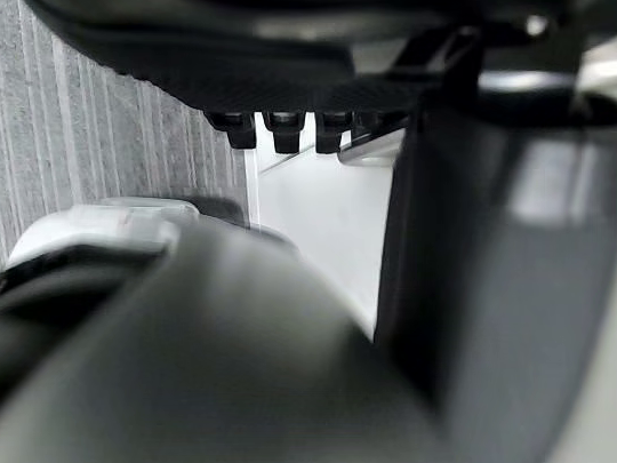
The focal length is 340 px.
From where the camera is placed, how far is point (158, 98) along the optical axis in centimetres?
58.4

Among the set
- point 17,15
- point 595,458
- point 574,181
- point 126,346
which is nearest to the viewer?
point 574,181

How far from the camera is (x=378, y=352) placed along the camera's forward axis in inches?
2.48

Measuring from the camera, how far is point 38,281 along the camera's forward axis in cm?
8.4

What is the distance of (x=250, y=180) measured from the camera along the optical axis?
0.614m

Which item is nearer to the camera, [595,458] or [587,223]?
[587,223]

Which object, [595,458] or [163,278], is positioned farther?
[595,458]

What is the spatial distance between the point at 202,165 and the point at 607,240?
24.47 inches

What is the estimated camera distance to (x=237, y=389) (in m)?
0.059

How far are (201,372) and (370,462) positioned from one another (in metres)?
0.032

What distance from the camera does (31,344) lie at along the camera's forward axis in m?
0.065

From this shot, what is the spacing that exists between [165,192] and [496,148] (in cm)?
61.7

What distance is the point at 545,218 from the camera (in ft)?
0.137

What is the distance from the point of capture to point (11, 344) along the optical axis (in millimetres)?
65

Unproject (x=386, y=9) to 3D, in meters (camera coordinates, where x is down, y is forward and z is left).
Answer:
(-0.026, 0.041, -0.009)

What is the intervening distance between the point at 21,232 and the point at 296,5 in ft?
2.186

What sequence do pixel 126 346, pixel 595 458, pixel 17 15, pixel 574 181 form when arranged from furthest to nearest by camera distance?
1. pixel 17 15
2. pixel 595 458
3. pixel 126 346
4. pixel 574 181

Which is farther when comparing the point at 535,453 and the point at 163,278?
the point at 163,278

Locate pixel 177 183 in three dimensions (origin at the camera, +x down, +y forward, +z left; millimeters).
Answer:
(-84, 599, 229)

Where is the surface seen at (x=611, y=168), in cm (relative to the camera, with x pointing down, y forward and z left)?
(-0.7, 4.1, -3.6)

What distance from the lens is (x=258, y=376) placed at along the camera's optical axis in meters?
0.062

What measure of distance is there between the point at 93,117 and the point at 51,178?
11.8 cm
